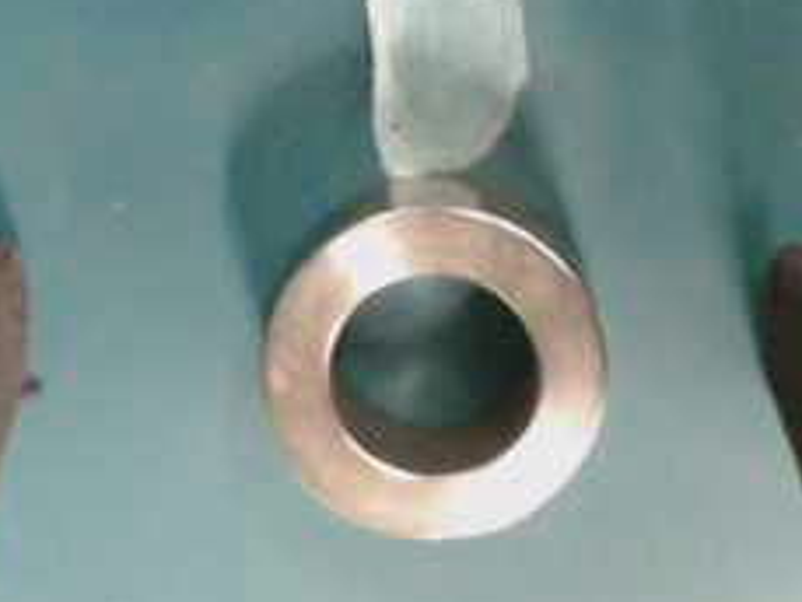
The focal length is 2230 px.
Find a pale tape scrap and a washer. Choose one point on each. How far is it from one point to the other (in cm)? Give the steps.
Pale tape scrap: at (443, 50), depth ≈ 15.0 cm
Washer: at (436, 369), depth ≈ 15.8 cm
Offset in the image plane ≈ 2.2 cm
Depth offset = 15.8 - 15.0 = 0.8 cm
Total distance = √(offset in the image plane² + depth offset²) = √(2.2² + 0.8²) = 2.3 cm
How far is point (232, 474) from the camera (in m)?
0.158
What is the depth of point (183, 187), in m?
0.152
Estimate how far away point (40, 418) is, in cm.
15.6
